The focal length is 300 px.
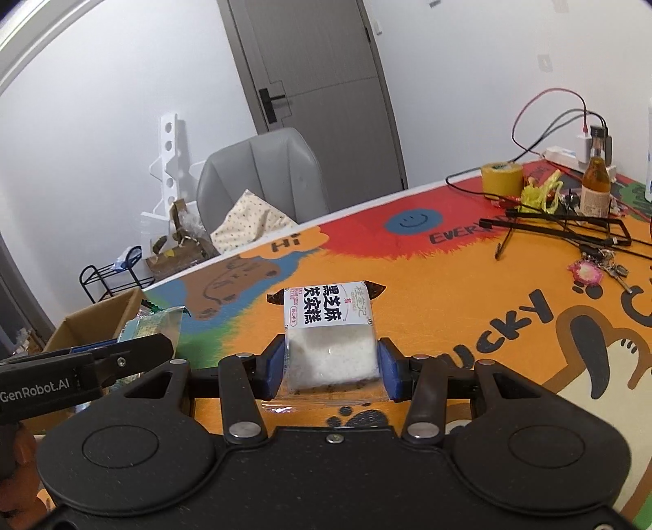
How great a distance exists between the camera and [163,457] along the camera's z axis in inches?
1.67

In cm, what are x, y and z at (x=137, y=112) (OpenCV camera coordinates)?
(-126.8, -100.8, 146.7)

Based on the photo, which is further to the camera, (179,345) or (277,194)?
(277,194)

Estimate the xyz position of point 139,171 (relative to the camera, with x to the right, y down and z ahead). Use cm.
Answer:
(-130.2, -65.1, 165.0)

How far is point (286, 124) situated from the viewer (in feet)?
5.707

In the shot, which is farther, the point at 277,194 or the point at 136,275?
the point at 136,275

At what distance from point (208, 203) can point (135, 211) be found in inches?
47.36

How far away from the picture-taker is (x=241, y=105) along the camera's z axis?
162.5cm

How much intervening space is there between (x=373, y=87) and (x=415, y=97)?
16.68 inches

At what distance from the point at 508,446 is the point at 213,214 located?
1116 millimetres

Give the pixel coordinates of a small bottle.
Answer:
(596, 185)

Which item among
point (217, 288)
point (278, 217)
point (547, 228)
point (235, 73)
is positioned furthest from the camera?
point (235, 73)

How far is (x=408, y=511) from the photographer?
3.6 cm

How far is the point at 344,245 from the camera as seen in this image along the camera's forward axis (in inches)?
18.48

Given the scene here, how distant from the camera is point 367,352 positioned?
12.9 cm

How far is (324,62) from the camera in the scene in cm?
158.5

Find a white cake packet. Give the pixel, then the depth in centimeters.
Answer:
(330, 351), 13.0 centimeters

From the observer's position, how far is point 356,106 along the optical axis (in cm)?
176.6

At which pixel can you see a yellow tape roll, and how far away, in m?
[502, 178], 0.440 m

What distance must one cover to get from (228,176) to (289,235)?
2.113 ft
